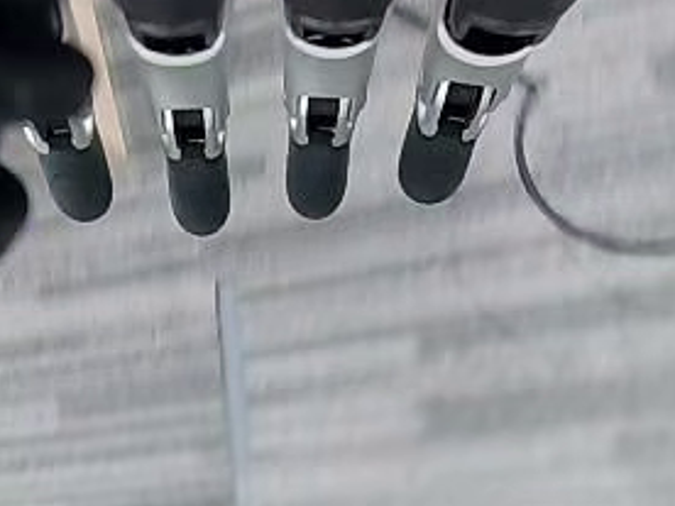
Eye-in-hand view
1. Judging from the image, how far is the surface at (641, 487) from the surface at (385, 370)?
approx 19.5 cm
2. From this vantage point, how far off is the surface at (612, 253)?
62.6 cm or so.
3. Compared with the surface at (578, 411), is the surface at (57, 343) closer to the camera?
no
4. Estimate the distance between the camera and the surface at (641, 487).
Somewhere near 58.0 cm.
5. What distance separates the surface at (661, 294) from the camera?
Roughly 61.2 cm.
